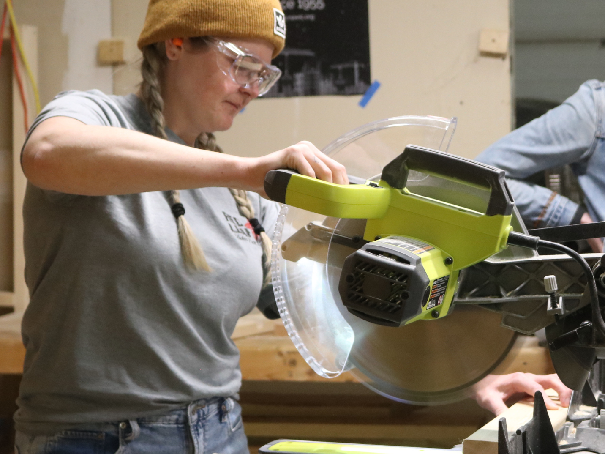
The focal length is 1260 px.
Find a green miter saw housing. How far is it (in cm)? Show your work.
Pixel: (407, 232)
Edges: (267, 193), (507, 236)
Size in pixels = √((507 - 267)² + (236 - 193)²) = 244 px
Real size ≈ 30.7 cm
Distance = focal length × real size / size in pixels = 1260 × 30.7 / 244 = 158.5 cm
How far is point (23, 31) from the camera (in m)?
3.010
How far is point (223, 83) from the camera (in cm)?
194.2
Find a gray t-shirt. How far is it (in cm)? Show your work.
Pixel: (130, 292)
Edges: (110, 419), (139, 99)
Size in pixels = √((139 - 110)² + (419 - 99)²) = 321 px
Real size ≈ 47.4 cm
Distance = focal length × real size / size in pixels = 1260 × 47.4 / 321 = 186.1 cm
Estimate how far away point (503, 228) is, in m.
1.581
